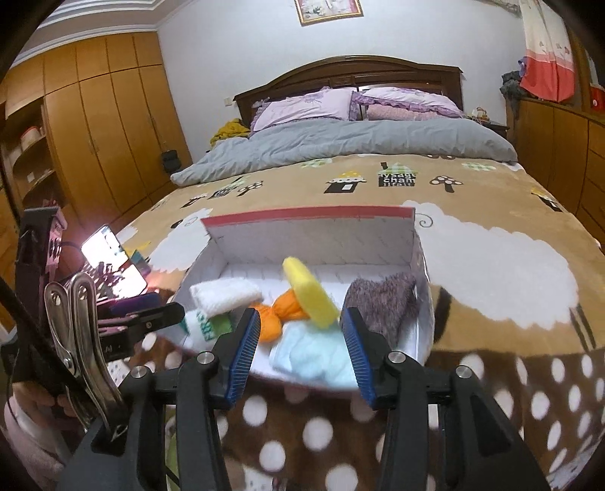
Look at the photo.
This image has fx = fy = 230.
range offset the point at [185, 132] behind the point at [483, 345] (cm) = 215.1
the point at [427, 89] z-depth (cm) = 135.6
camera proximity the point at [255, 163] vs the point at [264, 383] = point at [264, 383]
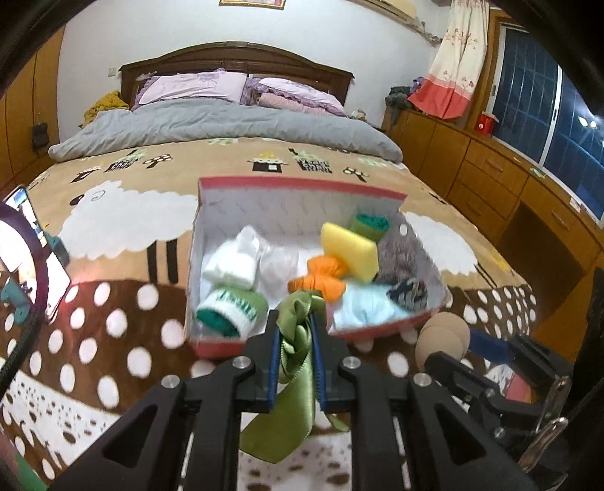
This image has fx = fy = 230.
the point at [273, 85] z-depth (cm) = 119.3
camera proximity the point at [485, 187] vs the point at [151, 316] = point at [151, 316]
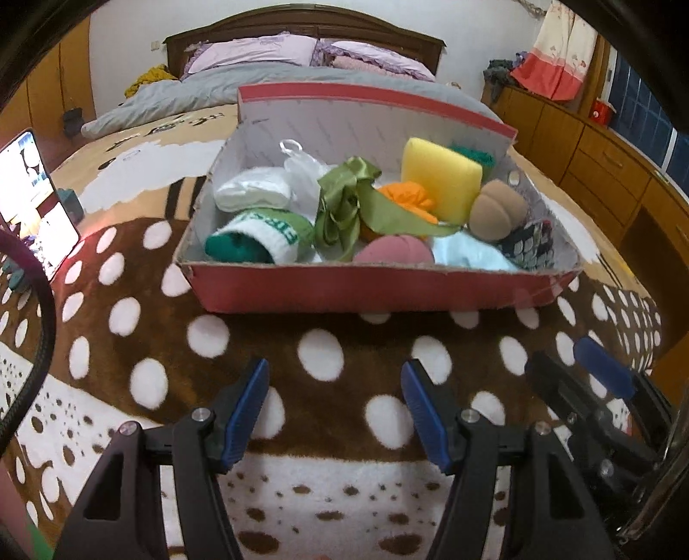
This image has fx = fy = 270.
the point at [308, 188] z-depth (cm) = 17.7
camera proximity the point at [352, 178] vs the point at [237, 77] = point at [352, 178]
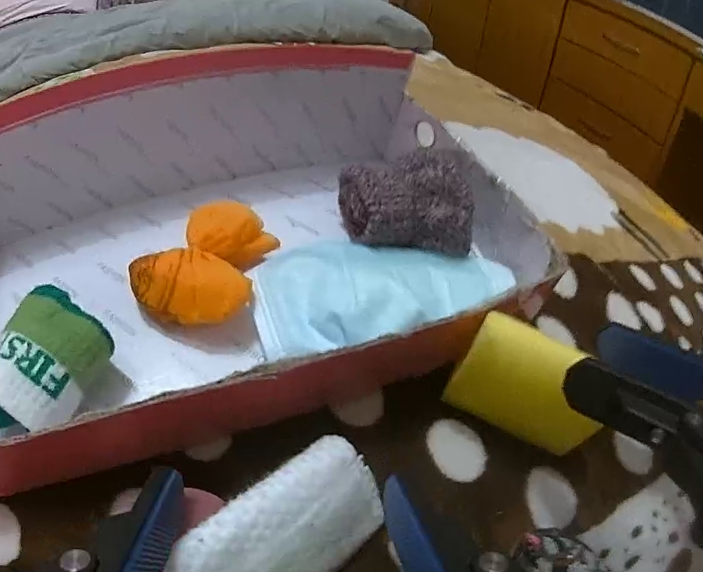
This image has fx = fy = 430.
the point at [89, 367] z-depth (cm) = 13.7
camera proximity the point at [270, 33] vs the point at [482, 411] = point at [482, 411]
